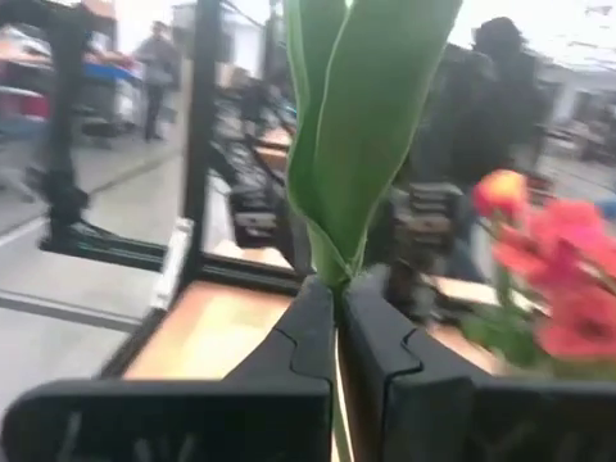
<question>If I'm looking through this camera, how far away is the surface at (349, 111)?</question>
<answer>~9.5 cm</answer>
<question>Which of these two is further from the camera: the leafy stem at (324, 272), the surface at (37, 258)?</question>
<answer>the surface at (37, 258)</answer>
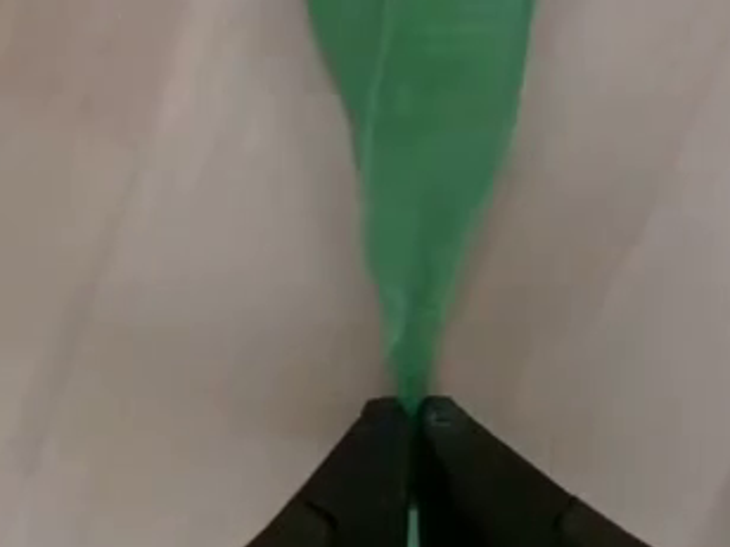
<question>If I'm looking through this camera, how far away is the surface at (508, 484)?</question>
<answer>~7.7 cm</answer>
